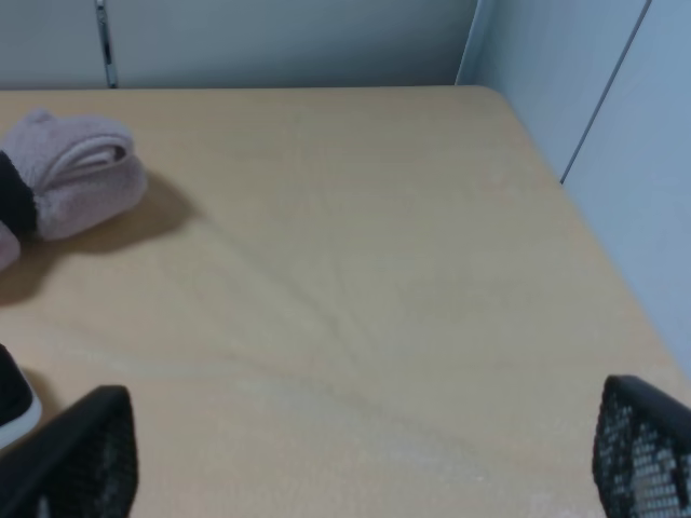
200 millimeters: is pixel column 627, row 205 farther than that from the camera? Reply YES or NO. YES
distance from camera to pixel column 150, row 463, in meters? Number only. 0.388
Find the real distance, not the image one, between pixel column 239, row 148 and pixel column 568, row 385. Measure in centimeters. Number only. 34.4
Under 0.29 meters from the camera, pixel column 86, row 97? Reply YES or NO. NO
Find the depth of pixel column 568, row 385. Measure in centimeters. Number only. 46.4
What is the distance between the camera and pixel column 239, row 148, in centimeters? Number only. 60.0
